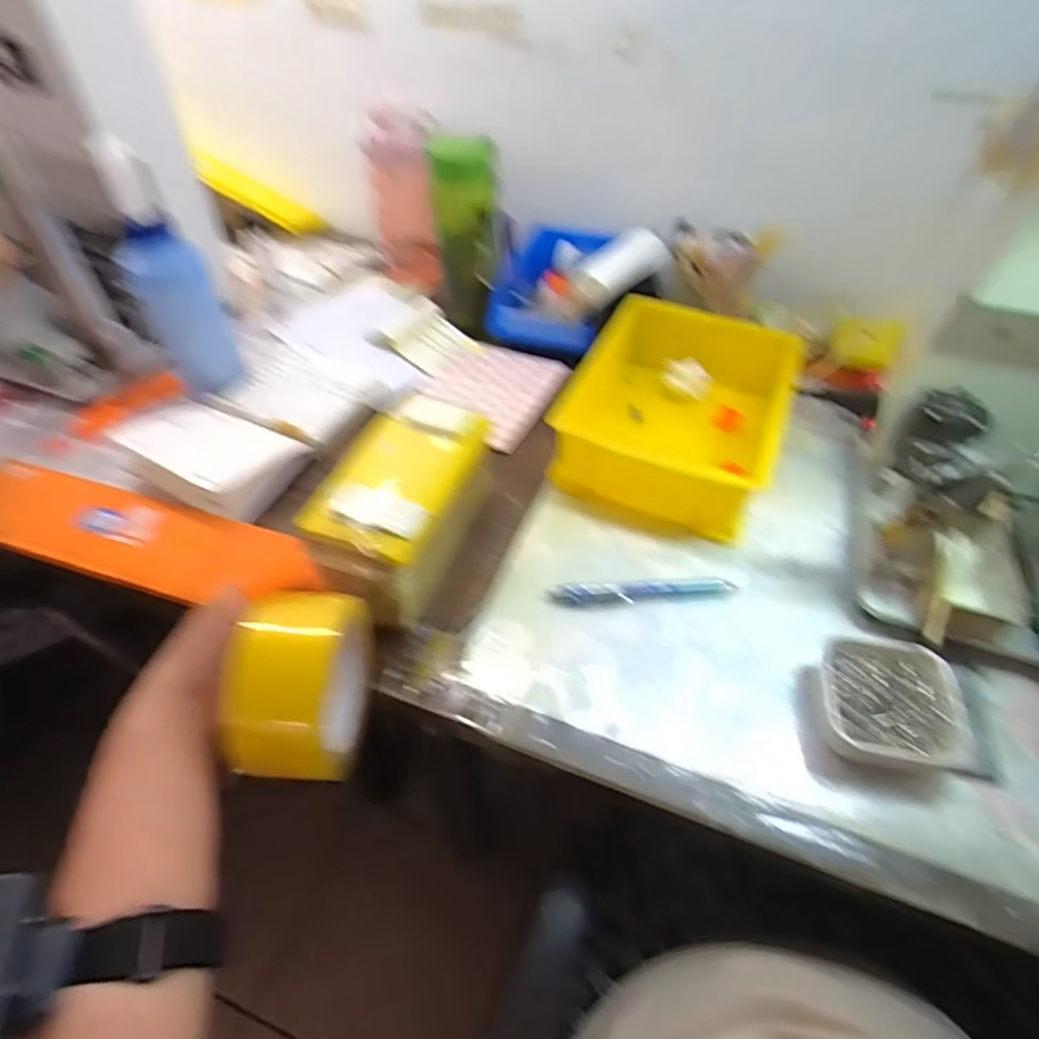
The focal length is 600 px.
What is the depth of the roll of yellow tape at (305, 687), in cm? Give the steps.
Edges: (295, 591), (295, 780)
Actual span: about 10.9 cm
Span in the image = 780 - 591 = 189 px
Distance = focal length * actual span / span in the image = 600 * 10.9 / 189 = 34.6 cm
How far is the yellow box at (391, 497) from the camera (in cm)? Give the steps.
Edges: (479, 414), (338, 586)
Actual span: about 17.1 cm
Span in the image = sqrt((479 - 338)^2 + (586 - 414)^2) = 222 px
Distance = focal length * actual span / span in the image = 600 * 17.1 / 222 = 46.2 cm
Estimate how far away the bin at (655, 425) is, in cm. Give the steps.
Edges: (553, 402), (779, 458)
Actual span: about 21.7 cm
Span in the image = sqrt((779 - 553)^2 + (458 - 402)^2) = 233 px
Distance = focal length * actual span / span in the image = 600 * 21.7 / 233 = 55.9 cm
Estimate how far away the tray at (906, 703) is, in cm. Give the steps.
Edges: (820, 707), (966, 707)
Actual span: about 9.6 cm
Span in the image = 966 - 820 = 146 px
Distance = focal length * actual span / span in the image = 600 * 9.6 / 146 = 39.5 cm
